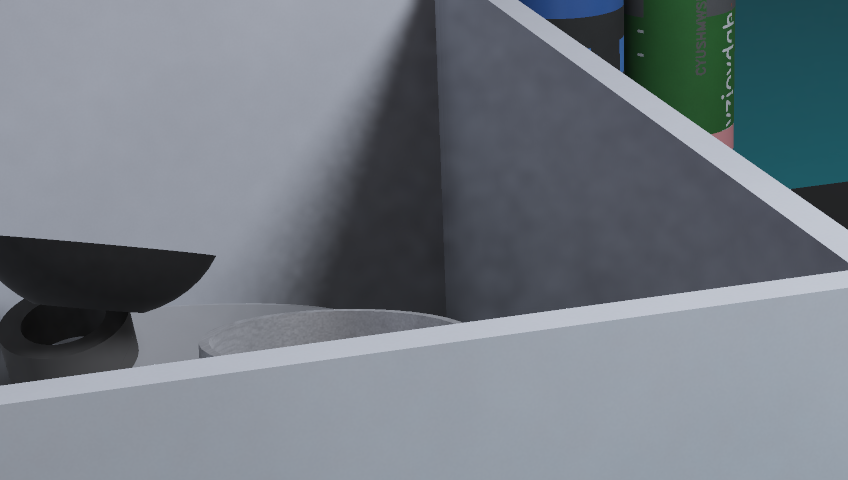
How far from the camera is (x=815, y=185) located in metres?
1.068

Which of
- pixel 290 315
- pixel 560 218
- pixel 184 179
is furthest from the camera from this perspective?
pixel 184 179

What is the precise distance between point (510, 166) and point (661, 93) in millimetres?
283

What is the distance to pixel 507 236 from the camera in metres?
0.765

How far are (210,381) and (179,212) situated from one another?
0.403 meters

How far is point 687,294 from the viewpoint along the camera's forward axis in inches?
18.29

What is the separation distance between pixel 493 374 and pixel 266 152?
39.6 centimetres

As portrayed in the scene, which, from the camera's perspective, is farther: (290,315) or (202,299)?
(202,299)

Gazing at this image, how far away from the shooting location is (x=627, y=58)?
102.2cm

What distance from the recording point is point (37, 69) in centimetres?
79.5

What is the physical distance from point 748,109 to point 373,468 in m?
0.795

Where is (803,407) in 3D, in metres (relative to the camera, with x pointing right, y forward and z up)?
(0.088, 0.472, -0.039)

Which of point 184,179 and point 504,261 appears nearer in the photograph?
point 504,261

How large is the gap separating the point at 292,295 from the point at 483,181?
0.365 feet

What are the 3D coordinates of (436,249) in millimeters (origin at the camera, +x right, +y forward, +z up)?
(5, 864, -4)

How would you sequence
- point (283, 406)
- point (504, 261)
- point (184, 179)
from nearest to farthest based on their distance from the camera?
point (283, 406) < point (504, 261) < point (184, 179)

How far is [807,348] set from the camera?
467mm

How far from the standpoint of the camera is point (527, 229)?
738mm

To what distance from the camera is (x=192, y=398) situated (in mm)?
431

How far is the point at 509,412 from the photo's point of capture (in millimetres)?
452

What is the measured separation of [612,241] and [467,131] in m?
0.168

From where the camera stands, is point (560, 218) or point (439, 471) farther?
point (560, 218)

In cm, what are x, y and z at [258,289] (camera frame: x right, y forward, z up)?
(-6.9, 84.8, -2.1)
